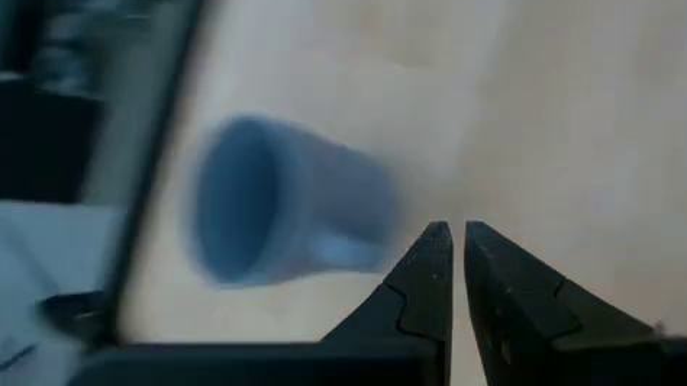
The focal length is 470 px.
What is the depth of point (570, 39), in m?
0.246
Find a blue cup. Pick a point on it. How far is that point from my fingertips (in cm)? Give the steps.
Where the fingertips would meet: at (453, 236), depth ~ 11.0 cm
Blue cup: at (294, 206), depth ~ 21.1 cm
Forward = object depth - fingertip depth = 21.1 - 11.0 = 10.1 cm
Right of the fingertips ~ -6.1 cm
Down from the fingertips ~ 0.4 cm
Straight-line distance = sqrt(forward**2 + right**2 + down**2) = sqrt(10.1**2 + (-6.1)**2 + 0.4**2) = 11.8 cm
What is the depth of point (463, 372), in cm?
25.2
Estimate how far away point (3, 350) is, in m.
2.545
